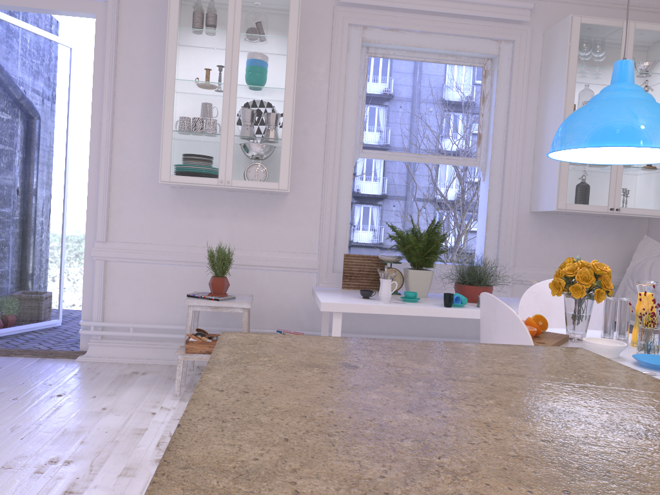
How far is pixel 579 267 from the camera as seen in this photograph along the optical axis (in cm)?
231

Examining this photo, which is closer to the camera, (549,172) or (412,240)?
(412,240)

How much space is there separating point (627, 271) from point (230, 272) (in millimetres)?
2879

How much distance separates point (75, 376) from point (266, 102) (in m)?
2.09

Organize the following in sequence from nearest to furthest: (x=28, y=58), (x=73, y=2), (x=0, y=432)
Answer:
(x=0, y=432) → (x=73, y=2) → (x=28, y=58)

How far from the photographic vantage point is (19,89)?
14.4ft

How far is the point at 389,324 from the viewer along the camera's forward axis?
4.18 m

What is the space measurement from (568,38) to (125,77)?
3012mm

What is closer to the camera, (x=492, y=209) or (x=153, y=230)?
(x=153, y=230)

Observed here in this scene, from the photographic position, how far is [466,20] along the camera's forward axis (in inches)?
162

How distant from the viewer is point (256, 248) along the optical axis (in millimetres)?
4065

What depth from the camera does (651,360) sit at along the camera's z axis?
6.59ft

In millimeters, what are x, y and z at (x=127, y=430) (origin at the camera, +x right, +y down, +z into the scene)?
(-967, 872, 2728)

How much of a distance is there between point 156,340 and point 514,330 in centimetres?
289

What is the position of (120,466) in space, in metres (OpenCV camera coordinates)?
(-0.85, 0.90, 2.33)

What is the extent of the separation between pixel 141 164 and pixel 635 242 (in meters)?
3.69

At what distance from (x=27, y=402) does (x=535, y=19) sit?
415 cm

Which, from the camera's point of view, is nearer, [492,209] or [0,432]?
[0,432]

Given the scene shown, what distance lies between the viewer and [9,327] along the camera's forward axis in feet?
14.6

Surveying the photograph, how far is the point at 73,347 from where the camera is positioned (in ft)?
14.1

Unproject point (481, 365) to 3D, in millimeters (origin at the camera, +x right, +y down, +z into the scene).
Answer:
(226, 176, 851)

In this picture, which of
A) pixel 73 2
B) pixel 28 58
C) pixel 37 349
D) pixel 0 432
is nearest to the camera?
pixel 0 432

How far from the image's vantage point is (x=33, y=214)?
461 centimetres
